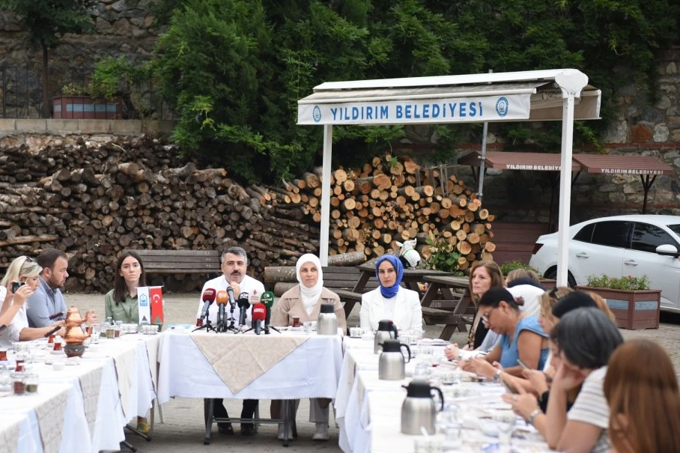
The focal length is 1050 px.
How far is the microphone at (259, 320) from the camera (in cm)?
787.9
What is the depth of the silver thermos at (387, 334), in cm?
716.8
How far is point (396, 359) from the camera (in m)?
6.00
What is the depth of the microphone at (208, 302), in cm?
827.3
